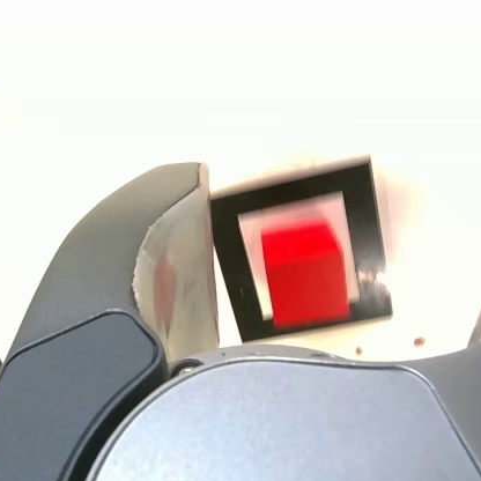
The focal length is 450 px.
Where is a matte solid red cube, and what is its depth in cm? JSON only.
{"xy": [303, 256], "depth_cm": 24.1}
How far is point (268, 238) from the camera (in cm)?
26.5
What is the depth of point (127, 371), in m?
0.065
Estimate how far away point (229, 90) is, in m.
0.242
